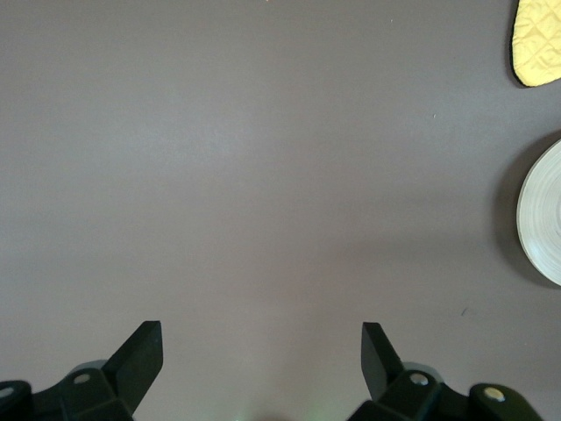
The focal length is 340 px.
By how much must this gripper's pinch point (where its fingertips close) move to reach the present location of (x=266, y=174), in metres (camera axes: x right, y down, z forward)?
(-0.022, -0.137, 0.467)

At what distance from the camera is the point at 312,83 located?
604mm

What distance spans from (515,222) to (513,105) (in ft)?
0.691

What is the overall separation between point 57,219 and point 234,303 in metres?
0.387

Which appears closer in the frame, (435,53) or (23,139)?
(435,53)

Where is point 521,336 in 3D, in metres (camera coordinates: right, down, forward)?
(0.464, 0.238, 0.657)

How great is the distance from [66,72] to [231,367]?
65.1 cm

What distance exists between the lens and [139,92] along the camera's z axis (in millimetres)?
621

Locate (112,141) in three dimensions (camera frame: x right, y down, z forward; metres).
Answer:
(-0.322, -0.137, 0.637)

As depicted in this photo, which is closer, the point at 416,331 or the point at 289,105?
the point at 289,105

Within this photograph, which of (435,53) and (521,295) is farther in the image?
(521,295)

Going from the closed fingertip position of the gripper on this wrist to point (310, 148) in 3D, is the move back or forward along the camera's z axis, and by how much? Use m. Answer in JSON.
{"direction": "forward", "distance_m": 0.457}

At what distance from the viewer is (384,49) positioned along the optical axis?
591mm

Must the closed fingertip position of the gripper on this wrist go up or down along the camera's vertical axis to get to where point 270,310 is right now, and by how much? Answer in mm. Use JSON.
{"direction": "down", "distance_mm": 129}

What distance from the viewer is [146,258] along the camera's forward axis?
0.669 metres

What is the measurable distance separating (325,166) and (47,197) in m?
0.543

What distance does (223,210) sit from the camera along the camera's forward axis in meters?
0.646

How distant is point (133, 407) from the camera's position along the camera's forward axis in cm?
12.5

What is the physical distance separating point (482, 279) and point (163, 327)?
63.5cm

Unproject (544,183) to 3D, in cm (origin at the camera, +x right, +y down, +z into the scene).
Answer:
(45.5, -5.3, 58.5)

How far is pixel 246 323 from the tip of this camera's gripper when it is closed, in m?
0.542

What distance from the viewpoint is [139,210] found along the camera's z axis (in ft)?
2.146

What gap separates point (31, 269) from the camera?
68.4cm

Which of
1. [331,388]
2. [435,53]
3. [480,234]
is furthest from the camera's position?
[331,388]

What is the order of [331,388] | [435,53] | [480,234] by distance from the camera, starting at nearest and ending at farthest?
1. [435,53]
2. [480,234]
3. [331,388]

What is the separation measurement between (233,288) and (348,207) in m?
0.274

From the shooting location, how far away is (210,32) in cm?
59.9
